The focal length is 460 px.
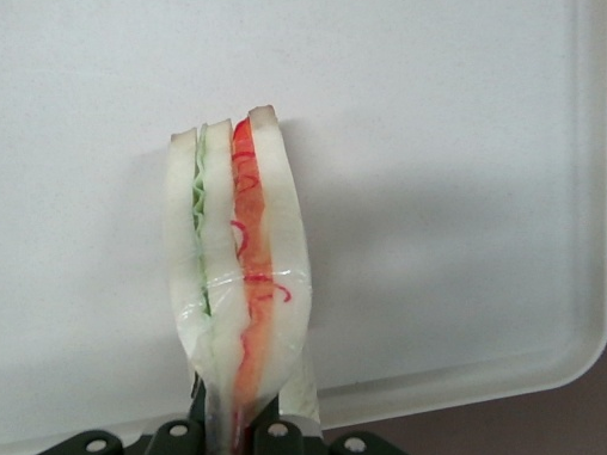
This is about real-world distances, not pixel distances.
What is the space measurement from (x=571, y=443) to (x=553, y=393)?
1.49 inches

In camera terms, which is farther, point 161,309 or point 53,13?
point 161,309

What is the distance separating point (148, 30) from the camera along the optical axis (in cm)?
21.2

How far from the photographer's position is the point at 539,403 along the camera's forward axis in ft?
0.899

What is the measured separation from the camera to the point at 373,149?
234mm

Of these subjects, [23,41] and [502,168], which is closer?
[23,41]

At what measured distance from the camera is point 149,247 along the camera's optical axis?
23.4 cm

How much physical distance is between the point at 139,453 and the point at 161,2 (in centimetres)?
18.9

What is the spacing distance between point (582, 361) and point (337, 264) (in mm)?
150

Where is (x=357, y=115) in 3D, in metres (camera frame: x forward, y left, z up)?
(0.229, -0.026, 0.054)

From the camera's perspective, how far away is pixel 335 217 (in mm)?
239

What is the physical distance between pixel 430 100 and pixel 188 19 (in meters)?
0.121

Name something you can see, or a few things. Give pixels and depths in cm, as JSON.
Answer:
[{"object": "tray", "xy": [452, 134], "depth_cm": 23.6}]

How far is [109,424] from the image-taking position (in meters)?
0.252

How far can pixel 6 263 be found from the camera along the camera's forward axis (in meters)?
0.228

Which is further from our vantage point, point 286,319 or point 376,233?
point 376,233

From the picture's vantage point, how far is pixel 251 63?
0.720ft

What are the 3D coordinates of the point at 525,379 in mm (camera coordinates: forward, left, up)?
(266, -126, -87)
